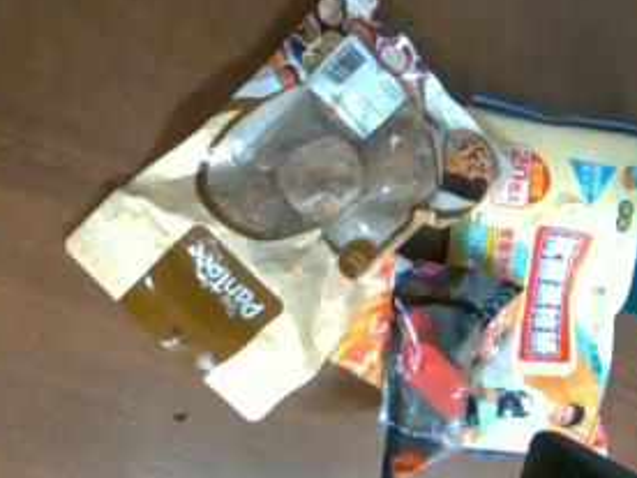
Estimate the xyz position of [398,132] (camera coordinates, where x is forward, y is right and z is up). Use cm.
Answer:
(45.2, 4.3, 6.2)

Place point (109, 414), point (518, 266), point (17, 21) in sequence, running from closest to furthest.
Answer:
1. point (17, 21)
2. point (109, 414)
3. point (518, 266)

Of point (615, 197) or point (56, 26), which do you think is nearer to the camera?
point (56, 26)

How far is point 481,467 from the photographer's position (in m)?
0.54

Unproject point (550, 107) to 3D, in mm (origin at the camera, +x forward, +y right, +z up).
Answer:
(529, 147, 87)

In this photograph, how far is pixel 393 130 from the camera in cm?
45.1

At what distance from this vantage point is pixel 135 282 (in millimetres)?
411

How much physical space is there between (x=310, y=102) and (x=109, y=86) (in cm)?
11.6

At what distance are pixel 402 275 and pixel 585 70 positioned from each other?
19.9 cm

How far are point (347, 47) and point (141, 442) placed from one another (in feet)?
0.86

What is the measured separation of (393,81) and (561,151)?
0.394 ft

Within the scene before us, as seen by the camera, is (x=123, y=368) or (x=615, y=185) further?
(x=615, y=185)

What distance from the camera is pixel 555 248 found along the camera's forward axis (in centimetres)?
50.0

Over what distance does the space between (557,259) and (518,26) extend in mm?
151

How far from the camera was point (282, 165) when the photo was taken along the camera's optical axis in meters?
0.43

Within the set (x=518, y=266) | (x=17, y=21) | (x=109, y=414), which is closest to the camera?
(x=17, y=21)

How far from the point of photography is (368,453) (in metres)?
0.51

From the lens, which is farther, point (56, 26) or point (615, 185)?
point (615, 185)

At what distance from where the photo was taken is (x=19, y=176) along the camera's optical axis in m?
0.40

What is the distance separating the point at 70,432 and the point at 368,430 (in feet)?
0.63

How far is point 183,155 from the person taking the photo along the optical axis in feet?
1.38

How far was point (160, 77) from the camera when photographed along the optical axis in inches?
16.59

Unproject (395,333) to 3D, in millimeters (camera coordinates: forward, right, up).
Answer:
(460, 42, -55)
